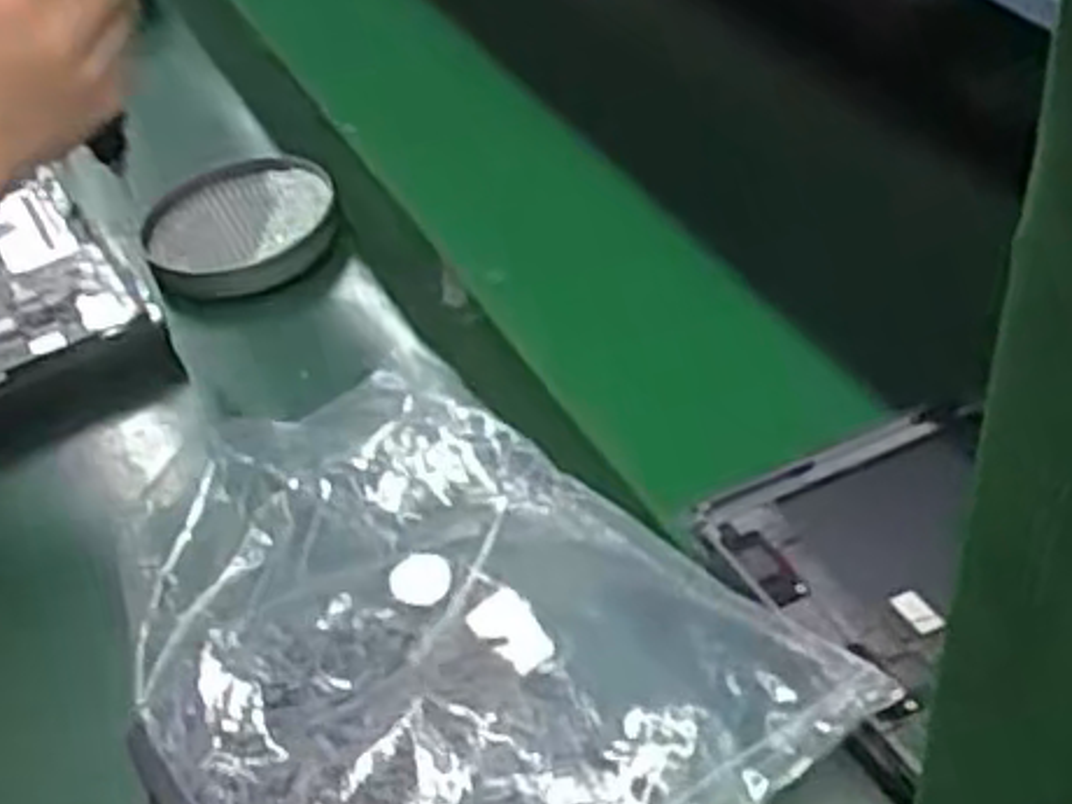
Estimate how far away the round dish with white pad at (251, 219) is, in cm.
80.9
